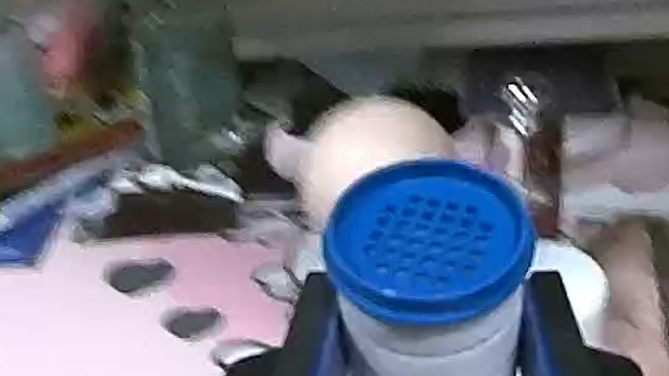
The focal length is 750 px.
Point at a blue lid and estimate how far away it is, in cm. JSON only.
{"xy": [431, 238], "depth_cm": 10.0}
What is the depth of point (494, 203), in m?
0.104
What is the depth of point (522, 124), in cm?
21.1
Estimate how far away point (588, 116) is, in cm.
33.8
